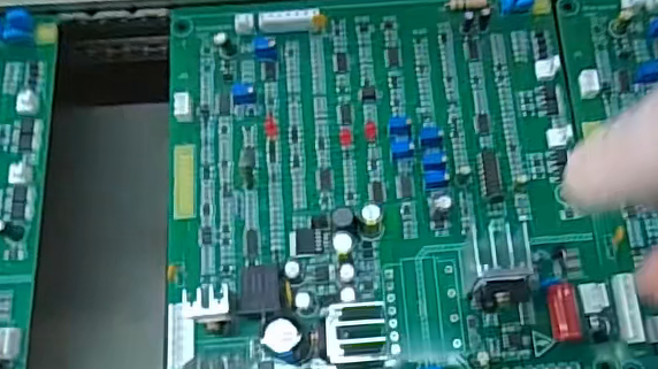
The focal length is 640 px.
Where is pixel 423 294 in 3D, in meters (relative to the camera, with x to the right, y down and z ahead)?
(0.039, 0.045, 0.261)

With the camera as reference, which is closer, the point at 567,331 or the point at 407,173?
the point at 567,331

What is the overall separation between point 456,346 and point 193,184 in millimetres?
130

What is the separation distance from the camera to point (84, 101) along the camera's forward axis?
0.385 meters

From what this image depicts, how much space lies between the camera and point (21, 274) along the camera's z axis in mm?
275

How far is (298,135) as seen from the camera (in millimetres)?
288

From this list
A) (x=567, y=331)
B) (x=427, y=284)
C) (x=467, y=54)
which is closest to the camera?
(x=567, y=331)

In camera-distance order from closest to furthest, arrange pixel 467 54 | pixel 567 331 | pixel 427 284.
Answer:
pixel 567 331, pixel 427 284, pixel 467 54

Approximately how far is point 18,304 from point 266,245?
10.3 centimetres

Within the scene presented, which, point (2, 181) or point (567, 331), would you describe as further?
point (2, 181)

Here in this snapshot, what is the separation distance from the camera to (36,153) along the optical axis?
0.967 feet

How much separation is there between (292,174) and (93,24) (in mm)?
126

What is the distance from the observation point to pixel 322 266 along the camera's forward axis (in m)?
0.267

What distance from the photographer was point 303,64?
0.300m

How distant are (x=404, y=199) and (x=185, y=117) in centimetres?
10.3

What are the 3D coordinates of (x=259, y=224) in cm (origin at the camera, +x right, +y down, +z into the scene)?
(-2.9, 1.7, 27.5)

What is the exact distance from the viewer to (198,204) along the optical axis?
0.280 m

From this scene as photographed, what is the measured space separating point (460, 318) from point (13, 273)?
185 millimetres

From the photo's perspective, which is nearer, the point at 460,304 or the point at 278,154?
the point at 460,304

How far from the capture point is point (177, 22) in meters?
0.312

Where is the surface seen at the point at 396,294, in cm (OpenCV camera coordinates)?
(2.8, 4.5, 26.2)

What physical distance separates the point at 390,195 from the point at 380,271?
0.034 m

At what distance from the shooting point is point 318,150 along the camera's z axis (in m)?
0.285
